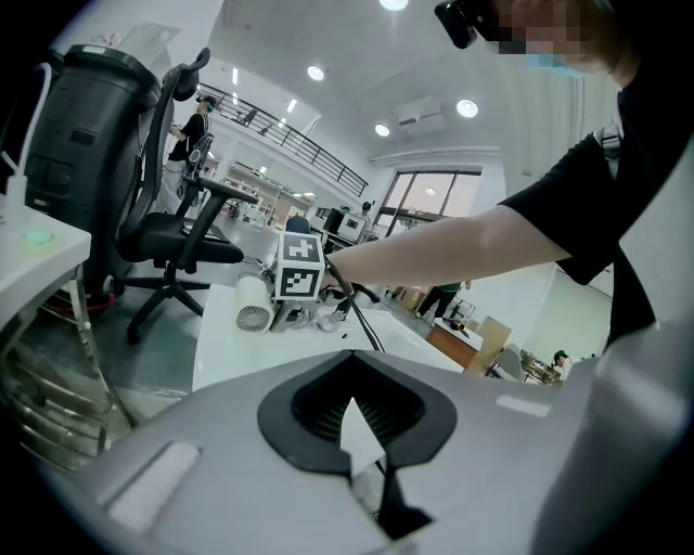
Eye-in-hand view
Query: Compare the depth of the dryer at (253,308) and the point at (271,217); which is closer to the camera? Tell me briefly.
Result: Closer: the dryer at (253,308)
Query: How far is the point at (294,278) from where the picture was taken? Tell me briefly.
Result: Looks like 0.22 meters.
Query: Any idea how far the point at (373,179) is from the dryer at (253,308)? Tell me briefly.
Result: About 7.25 meters.
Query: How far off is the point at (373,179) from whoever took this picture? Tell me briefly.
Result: About 6.21 meters from the camera.
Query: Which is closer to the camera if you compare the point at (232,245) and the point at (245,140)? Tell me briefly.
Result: It's the point at (232,245).
